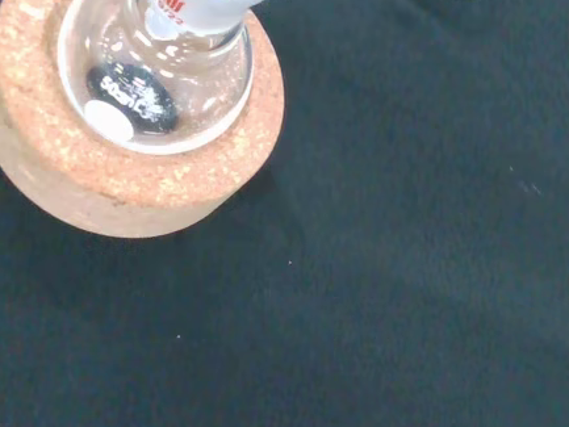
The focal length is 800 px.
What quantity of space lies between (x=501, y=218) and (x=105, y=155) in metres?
0.16

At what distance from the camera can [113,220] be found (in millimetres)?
216

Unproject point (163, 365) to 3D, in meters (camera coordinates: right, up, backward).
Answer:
(-0.033, -0.042, -0.225)

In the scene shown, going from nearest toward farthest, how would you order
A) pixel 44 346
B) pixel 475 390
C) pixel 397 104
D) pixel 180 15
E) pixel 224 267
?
1. pixel 180 15
2. pixel 44 346
3. pixel 224 267
4. pixel 475 390
5. pixel 397 104

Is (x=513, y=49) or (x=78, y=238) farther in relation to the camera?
(x=513, y=49)

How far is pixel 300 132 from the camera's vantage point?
269mm

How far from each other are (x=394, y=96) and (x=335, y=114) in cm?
2.9

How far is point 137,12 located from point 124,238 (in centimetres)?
6.7

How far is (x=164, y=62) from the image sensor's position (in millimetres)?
199

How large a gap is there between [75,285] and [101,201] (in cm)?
2.9

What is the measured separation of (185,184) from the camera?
21.0 cm

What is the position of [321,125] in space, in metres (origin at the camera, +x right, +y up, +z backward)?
(0.013, 0.030, -0.274)

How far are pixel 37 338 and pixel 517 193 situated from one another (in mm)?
184

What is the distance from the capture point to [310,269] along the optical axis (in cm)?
25.5

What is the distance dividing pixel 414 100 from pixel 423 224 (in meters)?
0.05

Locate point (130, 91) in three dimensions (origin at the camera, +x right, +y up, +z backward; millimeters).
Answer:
(-38, 31, -204)

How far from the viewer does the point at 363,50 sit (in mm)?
293

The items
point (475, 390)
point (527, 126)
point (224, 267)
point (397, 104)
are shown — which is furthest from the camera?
point (527, 126)

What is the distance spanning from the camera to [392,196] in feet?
0.91

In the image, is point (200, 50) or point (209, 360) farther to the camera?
point (209, 360)

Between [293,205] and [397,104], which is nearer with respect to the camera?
[293,205]

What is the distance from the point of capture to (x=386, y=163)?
0.925 ft

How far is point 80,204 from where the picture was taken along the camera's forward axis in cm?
21.0
